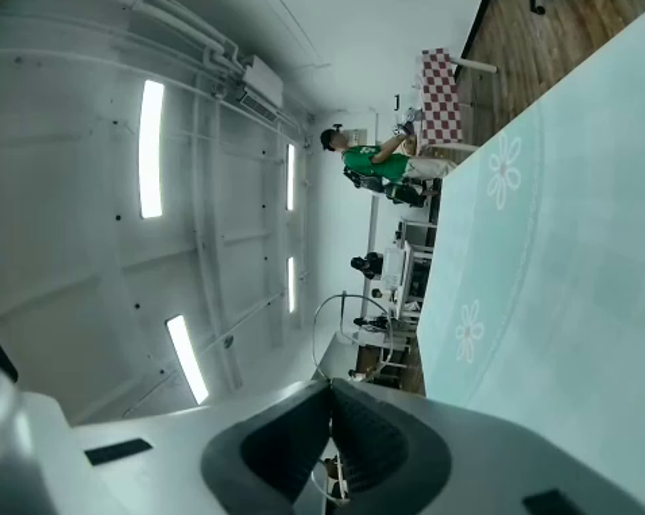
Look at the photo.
Input: Which is at less depth: the point at (412, 386) or the point at (302, 283)? Answer in a sentence.
Output: Of the point at (412, 386) and the point at (302, 283), the shallower in depth is the point at (412, 386).
Input: How far away does the point at (223, 113) sit from the point where this was shot, in meters? Tell me briefly.
Output: The depth of the point at (223, 113) is 2.74 m.
Input: Estimate, in the real 3D scene, the distance from the point at (311, 92) to the point at (302, 283). Measure in meters. Answer in a sentence.
Output: The distance separating the point at (311, 92) and the point at (302, 283) is roughly 4.33 m.
Input: In this image, is the point at (431, 205) over 3 m away from the camera? (yes/no)
Output: yes
Input: Please give distance of the point at (223, 113) from the point at (431, 205). Measure in meters. Answer in a sentence.
Output: The distance from the point at (223, 113) to the point at (431, 205) is 4.18 m.
Input: hey which is further back, the point at (311, 92) or the point at (296, 139)
Answer in a sentence.
Output: Of the point at (311, 92) and the point at (296, 139), the more remote from the camera is the point at (296, 139).
Input: The point at (398, 212) — depth, in meters? Answer in a sentence.
Output: The range from the camera to the point at (398, 212) is 4.32 m.
